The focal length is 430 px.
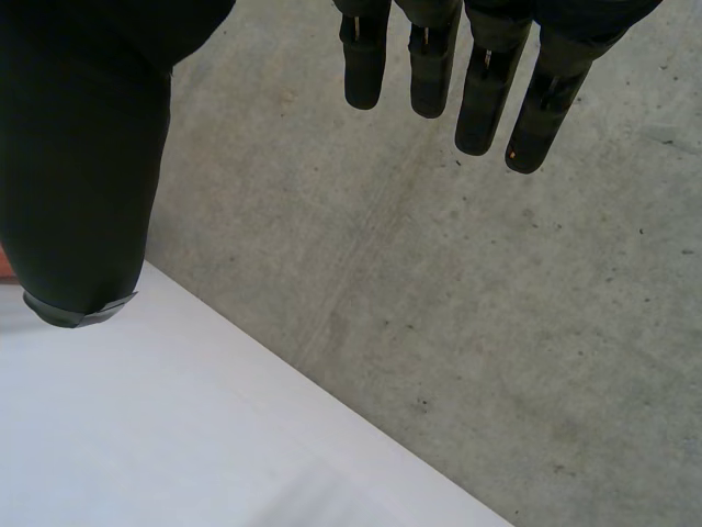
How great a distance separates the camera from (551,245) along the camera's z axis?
0.61m

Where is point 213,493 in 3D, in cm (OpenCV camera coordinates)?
(-12.3, 21.4, 39.4)

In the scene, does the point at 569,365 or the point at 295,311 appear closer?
the point at 569,365

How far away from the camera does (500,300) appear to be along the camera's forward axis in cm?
63.4

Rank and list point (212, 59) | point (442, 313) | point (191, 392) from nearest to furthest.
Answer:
point (191, 392)
point (442, 313)
point (212, 59)

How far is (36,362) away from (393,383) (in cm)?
47.1

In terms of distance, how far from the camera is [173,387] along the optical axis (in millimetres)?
515

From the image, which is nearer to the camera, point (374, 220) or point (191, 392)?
point (191, 392)

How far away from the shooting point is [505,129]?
2.097ft

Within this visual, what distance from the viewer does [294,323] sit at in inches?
29.55

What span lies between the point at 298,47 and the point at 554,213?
51.5cm

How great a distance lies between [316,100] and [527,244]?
42.3 centimetres

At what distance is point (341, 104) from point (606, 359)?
55.8 centimetres

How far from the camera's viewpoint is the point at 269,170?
77.7cm

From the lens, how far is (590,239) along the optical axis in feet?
1.95

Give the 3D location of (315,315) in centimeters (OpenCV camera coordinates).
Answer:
(-5.4, 9.5, 73.7)

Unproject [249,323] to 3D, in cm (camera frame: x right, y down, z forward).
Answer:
(-17.6, 11.4, 78.1)

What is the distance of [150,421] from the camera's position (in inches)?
17.41

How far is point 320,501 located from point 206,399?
18.0 centimetres

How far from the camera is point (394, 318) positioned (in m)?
0.69

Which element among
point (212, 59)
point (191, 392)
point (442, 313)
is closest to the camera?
point (191, 392)

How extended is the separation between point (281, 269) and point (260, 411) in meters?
0.27
